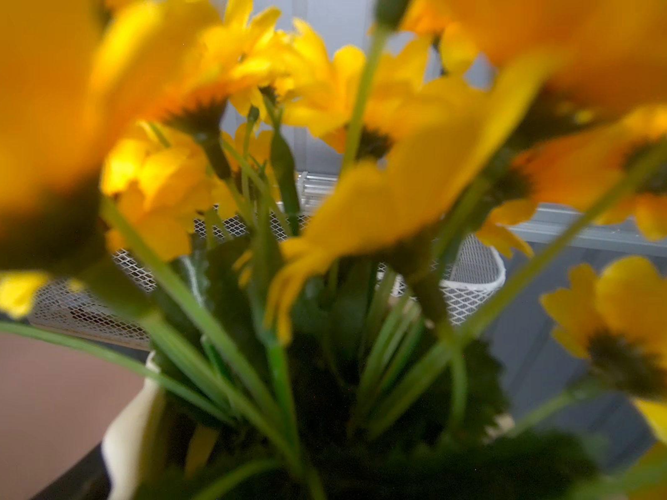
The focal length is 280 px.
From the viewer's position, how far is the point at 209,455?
0.281 ft

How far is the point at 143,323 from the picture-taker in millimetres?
66

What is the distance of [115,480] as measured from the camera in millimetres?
60

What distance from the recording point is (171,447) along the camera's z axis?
7.4 centimetres

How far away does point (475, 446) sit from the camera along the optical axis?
0.075 meters

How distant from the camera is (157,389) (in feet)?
0.277

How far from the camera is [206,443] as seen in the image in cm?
8.4

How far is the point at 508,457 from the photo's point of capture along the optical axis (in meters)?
0.069
